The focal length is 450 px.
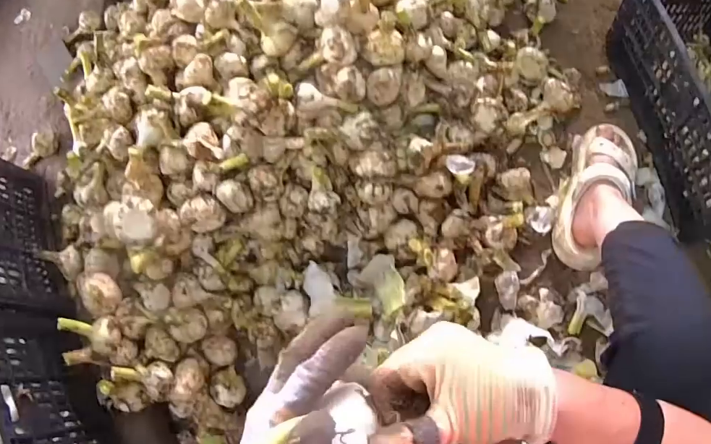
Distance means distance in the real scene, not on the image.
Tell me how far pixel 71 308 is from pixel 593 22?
3.731ft

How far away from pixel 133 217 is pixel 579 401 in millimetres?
537

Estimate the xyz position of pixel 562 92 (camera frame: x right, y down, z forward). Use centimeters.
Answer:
(33.8, -21.8, 65.9)

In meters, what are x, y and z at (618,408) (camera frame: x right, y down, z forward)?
(0.163, 0.117, 0.225)

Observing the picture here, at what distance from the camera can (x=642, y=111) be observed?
2.191 feet

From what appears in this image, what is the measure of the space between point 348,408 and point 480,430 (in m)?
0.081

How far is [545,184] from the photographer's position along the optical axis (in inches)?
26.90

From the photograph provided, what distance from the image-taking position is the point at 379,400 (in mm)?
255

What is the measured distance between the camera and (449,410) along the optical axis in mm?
231

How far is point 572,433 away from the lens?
23.2 cm

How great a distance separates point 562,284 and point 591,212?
134 millimetres

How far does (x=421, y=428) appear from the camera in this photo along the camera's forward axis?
0.224 m

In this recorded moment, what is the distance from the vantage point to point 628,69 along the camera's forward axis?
670 millimetres

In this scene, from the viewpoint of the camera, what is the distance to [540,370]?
0.237m

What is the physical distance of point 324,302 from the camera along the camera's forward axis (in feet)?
2.065

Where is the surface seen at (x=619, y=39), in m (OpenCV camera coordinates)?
(0.478, -0.345, 0.663)
